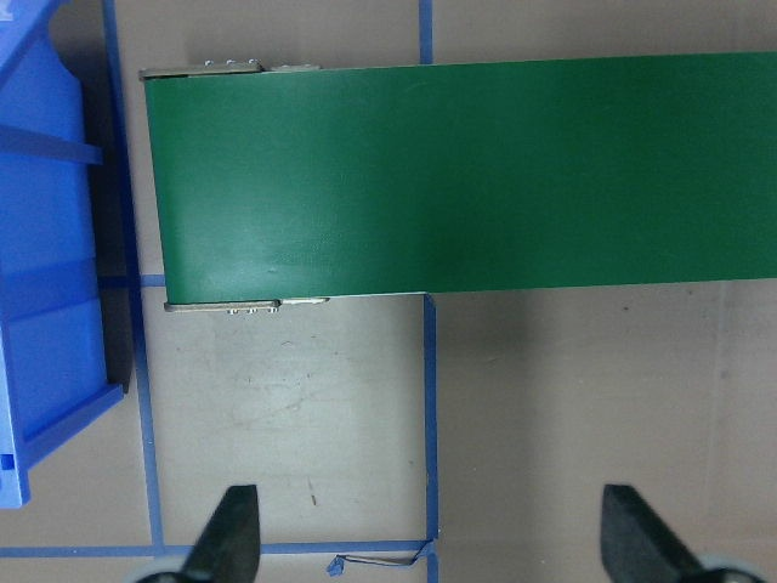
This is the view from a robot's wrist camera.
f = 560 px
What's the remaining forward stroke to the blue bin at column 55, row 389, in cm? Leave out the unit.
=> 22.5
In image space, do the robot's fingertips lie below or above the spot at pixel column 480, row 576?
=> Above.
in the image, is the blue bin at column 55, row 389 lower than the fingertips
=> No.
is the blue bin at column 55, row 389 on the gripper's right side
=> No.
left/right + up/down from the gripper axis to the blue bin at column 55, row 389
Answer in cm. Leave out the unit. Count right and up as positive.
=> (-24.8, -3.5)
